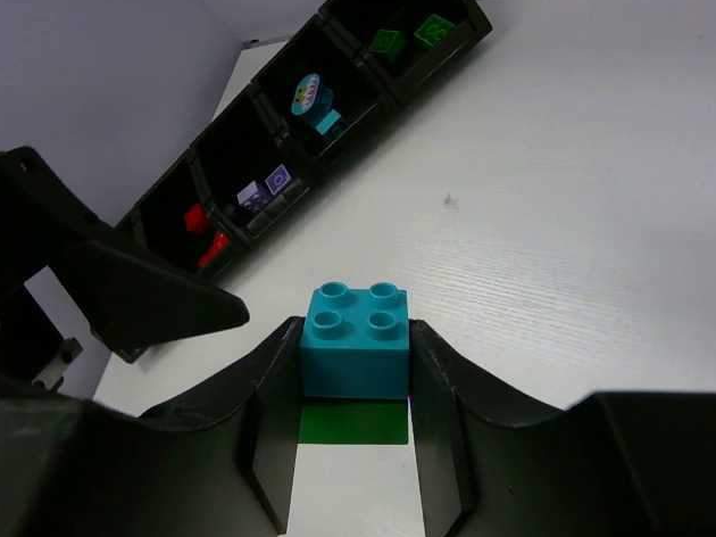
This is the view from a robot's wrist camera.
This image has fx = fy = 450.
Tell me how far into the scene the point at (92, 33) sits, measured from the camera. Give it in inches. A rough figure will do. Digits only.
25

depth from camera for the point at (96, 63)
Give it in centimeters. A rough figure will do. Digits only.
64

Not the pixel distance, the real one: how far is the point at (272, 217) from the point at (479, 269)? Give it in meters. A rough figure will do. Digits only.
0.26

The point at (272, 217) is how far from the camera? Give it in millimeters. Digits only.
537

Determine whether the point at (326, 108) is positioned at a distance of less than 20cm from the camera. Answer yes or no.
no

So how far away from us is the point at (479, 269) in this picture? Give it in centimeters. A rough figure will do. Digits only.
40

